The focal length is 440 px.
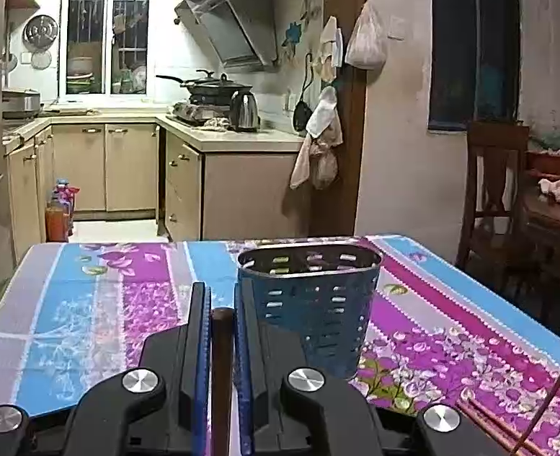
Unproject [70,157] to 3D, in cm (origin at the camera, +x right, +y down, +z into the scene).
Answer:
(-148.6, -48.4, 289.1)

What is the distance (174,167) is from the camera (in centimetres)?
244.9

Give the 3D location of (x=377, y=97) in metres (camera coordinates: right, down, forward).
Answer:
(0.402, -0.515, 1.709)

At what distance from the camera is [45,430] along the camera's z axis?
6.4 cm

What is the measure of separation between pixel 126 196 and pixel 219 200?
1.532 meters

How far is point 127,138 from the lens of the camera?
3.003 metres

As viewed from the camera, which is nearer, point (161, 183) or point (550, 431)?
point (550, 431)

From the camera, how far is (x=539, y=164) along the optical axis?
2003 millimetres

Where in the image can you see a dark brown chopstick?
(218, 444)

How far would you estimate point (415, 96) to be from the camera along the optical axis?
5.874 feet

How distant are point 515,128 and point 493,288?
31.60 inches

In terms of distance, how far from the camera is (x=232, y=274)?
722mm

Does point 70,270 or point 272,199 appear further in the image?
point 272,199

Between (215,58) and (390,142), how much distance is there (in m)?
1.928

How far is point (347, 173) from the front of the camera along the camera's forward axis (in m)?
1.810

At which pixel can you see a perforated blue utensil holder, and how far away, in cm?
(311, 307), 42.4 cm

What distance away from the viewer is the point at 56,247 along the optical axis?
74.2 centimetres

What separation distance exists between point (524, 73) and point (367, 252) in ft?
7.684

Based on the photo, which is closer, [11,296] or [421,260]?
[11,296]
